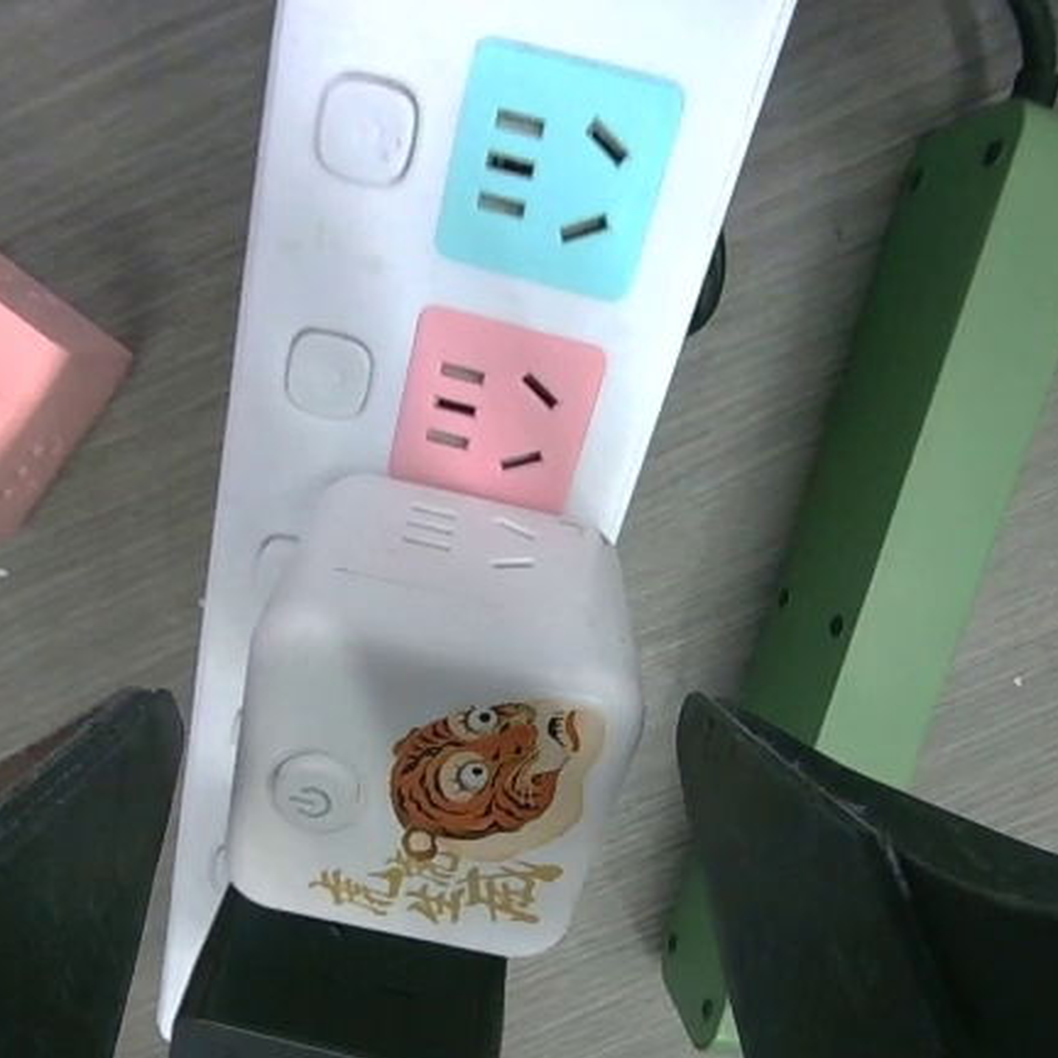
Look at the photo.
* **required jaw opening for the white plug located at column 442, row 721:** 2.1 inches.
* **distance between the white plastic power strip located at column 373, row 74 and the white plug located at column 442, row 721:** 3.8 inches.
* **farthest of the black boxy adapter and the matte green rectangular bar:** The matte green rectangular bar.
